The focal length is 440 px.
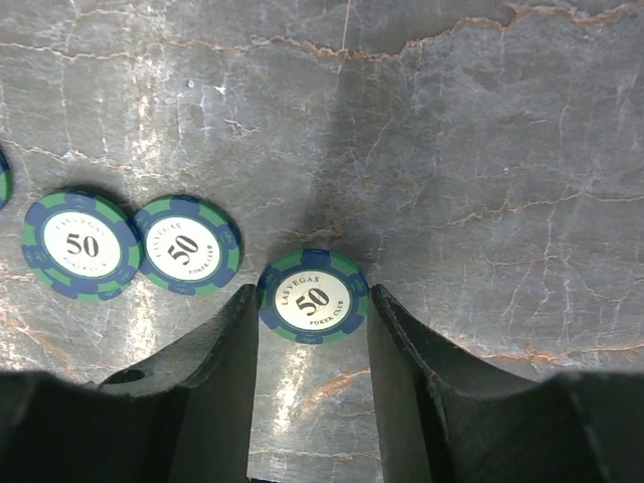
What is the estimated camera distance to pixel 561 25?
0.12 m

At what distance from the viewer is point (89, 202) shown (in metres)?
0.14

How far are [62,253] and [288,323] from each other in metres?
0.08

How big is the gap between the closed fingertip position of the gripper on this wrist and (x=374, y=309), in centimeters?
3.5

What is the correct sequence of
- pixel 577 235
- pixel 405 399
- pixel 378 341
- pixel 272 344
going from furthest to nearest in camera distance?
pixel 272 344
pixel 577 235
pixel 378 341
pixel 405 399

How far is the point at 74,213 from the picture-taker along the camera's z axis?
0.14 meters

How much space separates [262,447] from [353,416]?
5.1cm

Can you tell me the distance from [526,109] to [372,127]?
0.05 m

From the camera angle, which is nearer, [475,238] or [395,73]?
[395,73]

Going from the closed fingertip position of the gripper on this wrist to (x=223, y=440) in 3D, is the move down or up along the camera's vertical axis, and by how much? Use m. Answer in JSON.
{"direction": "down", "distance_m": 0.021}

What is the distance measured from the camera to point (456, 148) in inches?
5.33

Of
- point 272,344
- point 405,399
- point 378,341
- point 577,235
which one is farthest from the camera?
point 272,344

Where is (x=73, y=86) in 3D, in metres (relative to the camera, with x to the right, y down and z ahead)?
(-0.074, -0.046, 0.128)

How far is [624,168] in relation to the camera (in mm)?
137

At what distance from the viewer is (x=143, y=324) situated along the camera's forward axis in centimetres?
17.5

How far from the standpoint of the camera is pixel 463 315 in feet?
0.55

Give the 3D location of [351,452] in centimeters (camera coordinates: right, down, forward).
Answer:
(1.5, 10.4, 21.4)

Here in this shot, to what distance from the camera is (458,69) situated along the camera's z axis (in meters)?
0.12

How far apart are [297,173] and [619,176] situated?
0.10 meters

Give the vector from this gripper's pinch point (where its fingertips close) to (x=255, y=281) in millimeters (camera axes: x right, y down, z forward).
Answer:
(-22, -2, 13)

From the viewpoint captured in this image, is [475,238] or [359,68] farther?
[475,238]

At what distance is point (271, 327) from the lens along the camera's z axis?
15.4cm

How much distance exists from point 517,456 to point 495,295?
13.0 cm

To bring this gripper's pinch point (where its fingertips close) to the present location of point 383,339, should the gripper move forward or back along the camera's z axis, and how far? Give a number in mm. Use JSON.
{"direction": "back", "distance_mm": 47}

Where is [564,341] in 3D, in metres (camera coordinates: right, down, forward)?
(0.097, 0.040, 0.174)

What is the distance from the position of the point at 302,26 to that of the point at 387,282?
90mm
